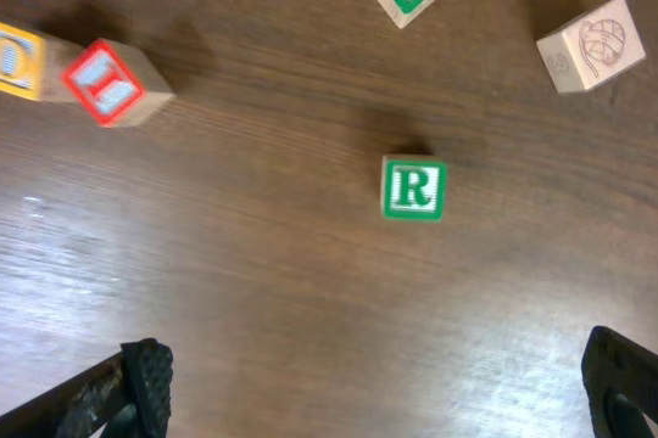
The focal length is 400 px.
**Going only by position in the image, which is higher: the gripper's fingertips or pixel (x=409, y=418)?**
the gripper's fingertips

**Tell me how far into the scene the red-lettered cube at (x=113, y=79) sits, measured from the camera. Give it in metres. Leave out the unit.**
0.186

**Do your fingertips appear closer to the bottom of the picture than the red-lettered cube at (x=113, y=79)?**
yes

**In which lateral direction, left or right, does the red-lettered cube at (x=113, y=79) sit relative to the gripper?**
left

